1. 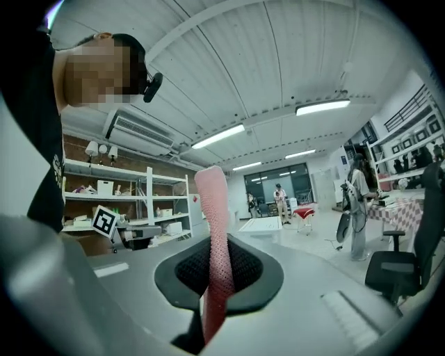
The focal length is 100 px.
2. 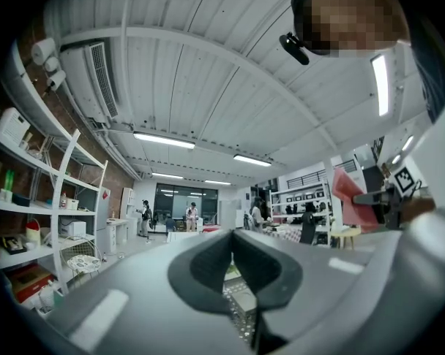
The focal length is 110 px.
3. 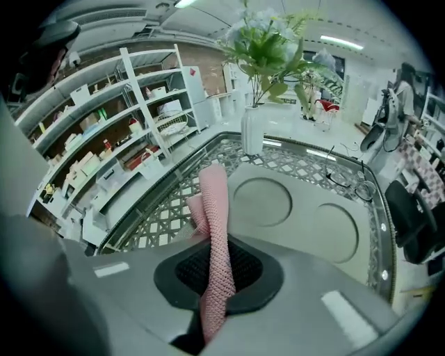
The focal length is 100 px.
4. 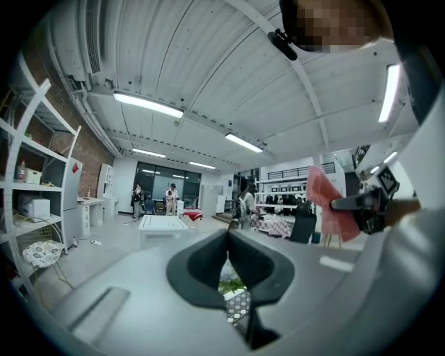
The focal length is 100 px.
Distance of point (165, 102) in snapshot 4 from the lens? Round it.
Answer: 1.6 m
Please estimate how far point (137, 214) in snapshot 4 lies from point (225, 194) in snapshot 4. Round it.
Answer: 4.6 m
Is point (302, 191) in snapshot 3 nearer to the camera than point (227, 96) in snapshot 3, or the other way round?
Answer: Point (302, 191) in snapshot 3
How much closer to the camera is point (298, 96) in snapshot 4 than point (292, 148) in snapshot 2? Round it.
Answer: 1.4 m
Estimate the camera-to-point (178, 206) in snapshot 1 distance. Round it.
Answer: 2.7 m
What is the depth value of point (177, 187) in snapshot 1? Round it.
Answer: 3.0 m
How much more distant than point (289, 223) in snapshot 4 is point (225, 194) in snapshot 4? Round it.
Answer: 3.5 m
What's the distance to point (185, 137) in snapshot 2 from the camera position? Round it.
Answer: 2.5 m
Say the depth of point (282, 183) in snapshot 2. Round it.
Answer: 7.5 m
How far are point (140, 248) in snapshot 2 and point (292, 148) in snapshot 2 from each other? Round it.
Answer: 5.3 m
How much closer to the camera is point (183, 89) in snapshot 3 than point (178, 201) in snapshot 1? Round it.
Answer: 1.1 m
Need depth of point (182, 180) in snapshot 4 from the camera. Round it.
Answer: 5.2 m
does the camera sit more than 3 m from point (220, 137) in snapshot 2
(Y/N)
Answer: N
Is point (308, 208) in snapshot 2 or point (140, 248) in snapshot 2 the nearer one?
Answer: Point (140, 248) in snapshot 2
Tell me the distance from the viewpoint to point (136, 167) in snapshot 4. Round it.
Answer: 4.0 m
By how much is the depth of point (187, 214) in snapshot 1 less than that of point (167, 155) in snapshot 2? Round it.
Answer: 0.9 m
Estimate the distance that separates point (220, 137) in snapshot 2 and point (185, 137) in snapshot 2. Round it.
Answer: 0.8 m
